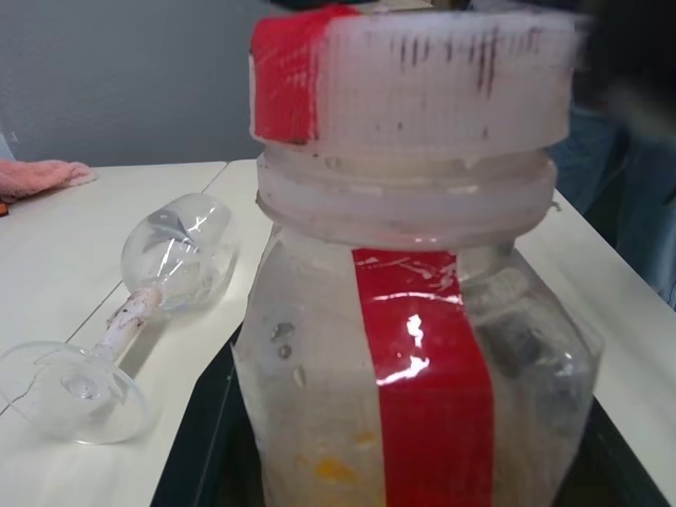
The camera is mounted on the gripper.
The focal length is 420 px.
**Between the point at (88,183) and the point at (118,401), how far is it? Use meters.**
roughly 0.467 meters

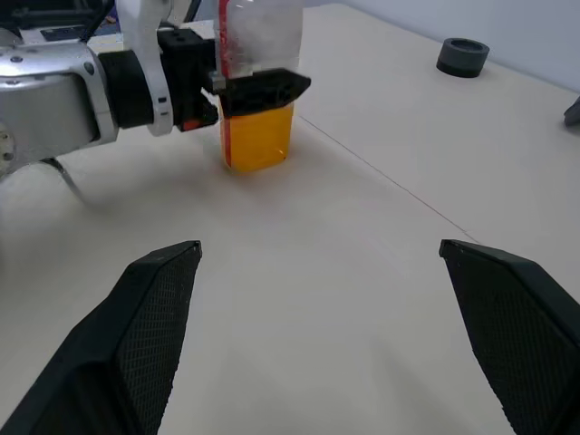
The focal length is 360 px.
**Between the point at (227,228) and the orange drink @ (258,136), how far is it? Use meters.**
roughly 0.088 meters

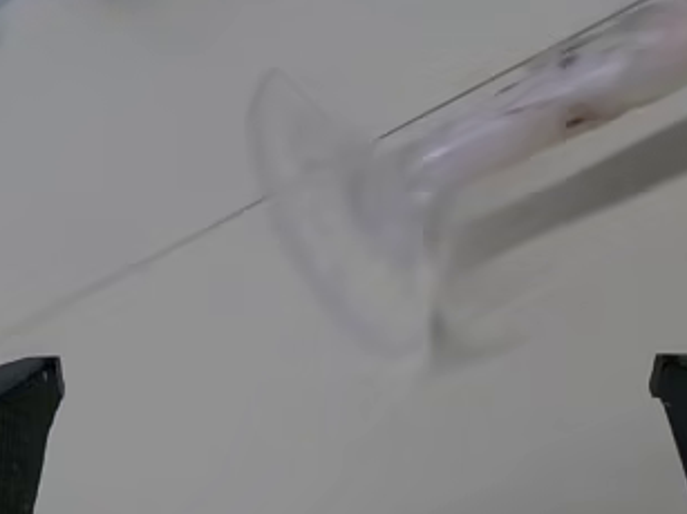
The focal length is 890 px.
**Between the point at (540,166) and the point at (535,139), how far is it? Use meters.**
roughly 0.008 meters

